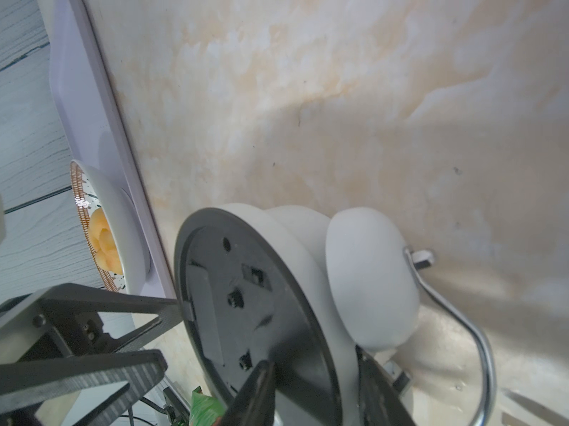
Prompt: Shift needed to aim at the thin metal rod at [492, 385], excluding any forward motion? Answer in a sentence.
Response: Aligning the claw with the thin metal rod at [492, 385] in the end effector's frame takes 0.066 m right and 0.010 m down.

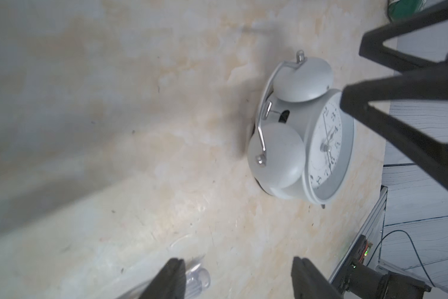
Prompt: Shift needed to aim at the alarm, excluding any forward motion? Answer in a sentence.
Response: Aligning the claw with the alarm in the end effector's frame takes 0.051 m right and 0.024 m up.

